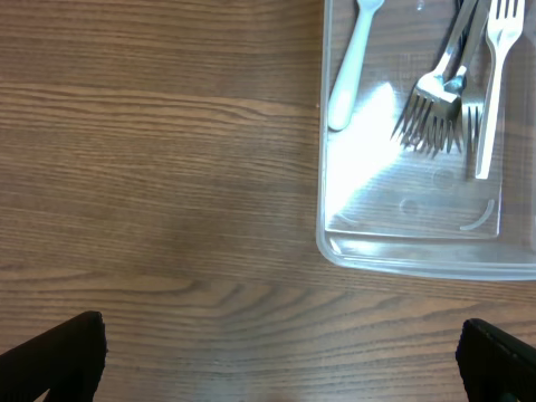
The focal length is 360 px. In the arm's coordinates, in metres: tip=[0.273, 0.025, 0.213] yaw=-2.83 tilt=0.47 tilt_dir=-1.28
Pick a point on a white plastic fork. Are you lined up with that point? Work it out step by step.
White plastic fork: pixel (504, 28)
Going straight down, the gripper lands at: (279, 245)
Error right in the image ≈ 0.192 m
Error up in the image ≈ 0.190 m
Image right, in the arm's axes = (cos(yaw), sin(yaw)) = (cos(-2.83), sin(-2.83)) = (-0.952, -0.307)
Image up, in the arm's axes = (-sin(yaw), cos(yaw)) = (0.307, -0.952)
Move = error right × image right + error up × image up = 0.192 × (-0.952, -0.307) + 0.190 × (0.307, -0.952) = (-0.124, -0.240) m
Goal = tip + move = (0.273, 0.025) + (-0.124, -0.240) = (0.149, -0.215) m
Length of the move = √((-0.124)² + (-0.240)²) = 0.270 m
Lined up (within 0.02 m)? 0.270 ≥ 0.02, so no
